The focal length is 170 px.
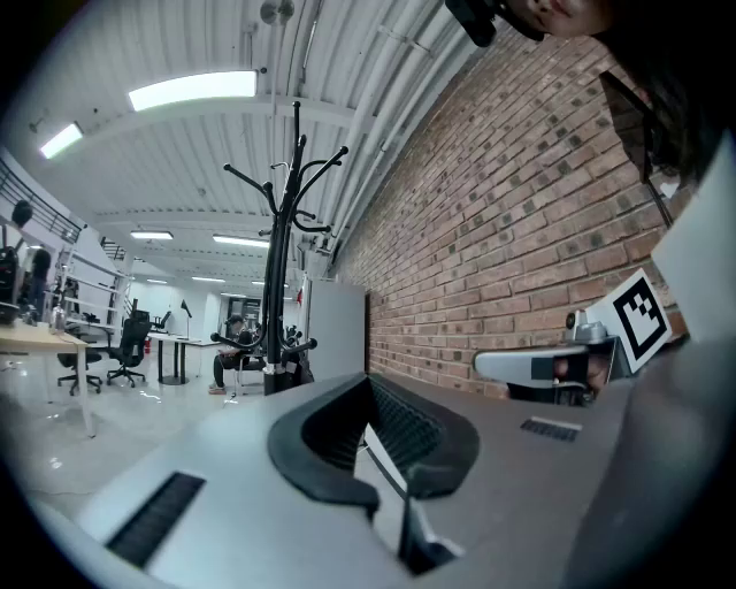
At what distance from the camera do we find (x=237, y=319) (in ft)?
8.51

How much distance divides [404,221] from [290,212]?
928 mm

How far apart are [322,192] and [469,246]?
2360 millimetres

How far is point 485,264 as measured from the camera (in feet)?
1.90

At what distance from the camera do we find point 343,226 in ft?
7.91

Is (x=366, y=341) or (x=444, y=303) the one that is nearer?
(x=444, y=303)

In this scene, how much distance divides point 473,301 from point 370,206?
68.25 inches

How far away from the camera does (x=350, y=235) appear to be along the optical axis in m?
2.79

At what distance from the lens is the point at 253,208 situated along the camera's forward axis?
97.84 inches

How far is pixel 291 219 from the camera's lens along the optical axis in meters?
0.43

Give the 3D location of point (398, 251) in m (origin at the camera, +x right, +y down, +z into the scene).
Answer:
(0.233, -0.293, 1.222)

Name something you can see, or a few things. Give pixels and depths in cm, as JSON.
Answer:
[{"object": "wall", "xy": [496, 230], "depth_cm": 53.5}, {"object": "stand", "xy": [280, 265], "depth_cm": 40.5}]

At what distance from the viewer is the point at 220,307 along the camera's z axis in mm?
3461

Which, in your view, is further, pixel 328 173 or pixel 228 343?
pixel 328 173

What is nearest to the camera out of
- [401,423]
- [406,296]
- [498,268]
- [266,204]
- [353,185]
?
[401,423]

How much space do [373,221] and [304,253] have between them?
8.049 ft

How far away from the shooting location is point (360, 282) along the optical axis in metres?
1.99

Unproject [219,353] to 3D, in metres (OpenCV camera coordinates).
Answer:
(-2.355, 0.996, 2.196)
